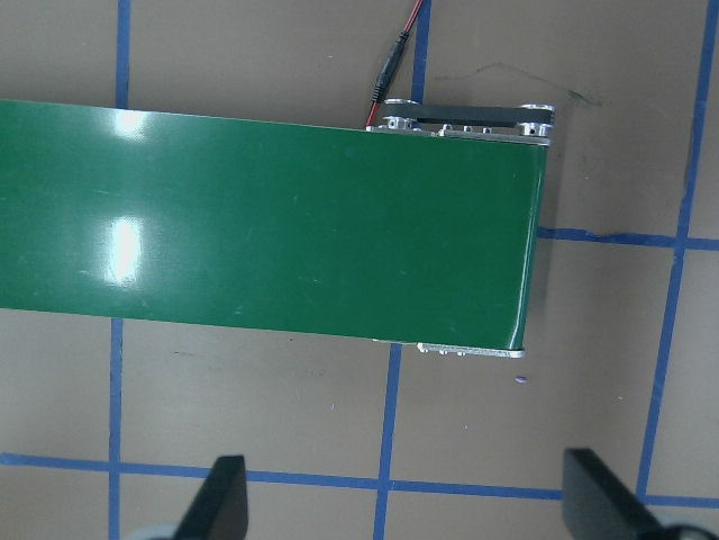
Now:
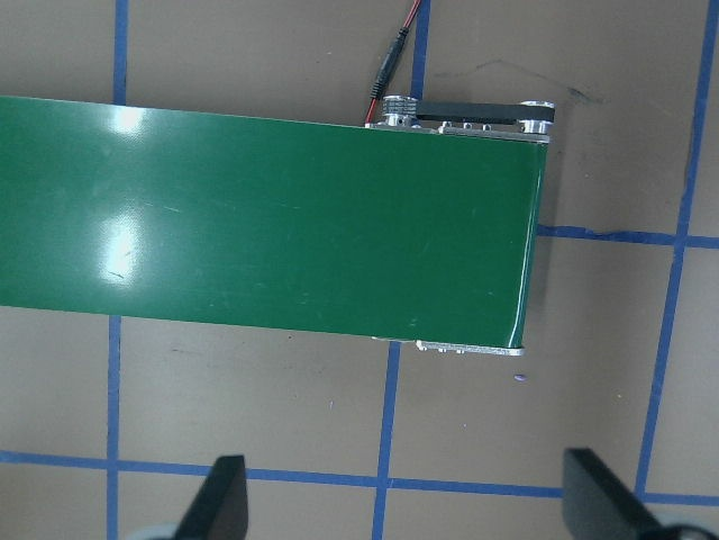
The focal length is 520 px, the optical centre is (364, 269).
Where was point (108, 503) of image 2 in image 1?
[110, 505]
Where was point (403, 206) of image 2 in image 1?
[404, 209]
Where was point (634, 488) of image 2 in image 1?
[635, 490]
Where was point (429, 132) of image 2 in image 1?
[430, 135]
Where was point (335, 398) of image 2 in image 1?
[336, 401]
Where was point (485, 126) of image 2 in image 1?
[486, 129]
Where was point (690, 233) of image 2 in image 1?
[690, 235]
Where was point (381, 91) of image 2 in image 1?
[382, 95]
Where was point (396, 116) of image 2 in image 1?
[396, 119]
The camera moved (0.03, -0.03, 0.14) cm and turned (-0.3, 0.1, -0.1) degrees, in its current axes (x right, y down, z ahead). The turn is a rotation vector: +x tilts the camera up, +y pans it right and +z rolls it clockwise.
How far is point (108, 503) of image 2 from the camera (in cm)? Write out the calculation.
In image 1: (110, 505)
Lens distortion: small
Without the rotation = (110, 505) rotated by (0.3, -0.1, 0.1) degrees = (109, 501)
Disparity in y = 501 - 503 = -2 px, too small to triangulate
Estimated depth ~ 47.6 cm
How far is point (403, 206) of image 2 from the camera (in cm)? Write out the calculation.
In image 1: (404, 209)
Lens distortion: small
Without the rotation = (404, 209) rotated by (0.3, -0.1, 0.1) degrees = (403, 206)
Disparity in x = 403 - 403 = 0 px, too small to triangulate
Estimated depth ~ 37.3 cm
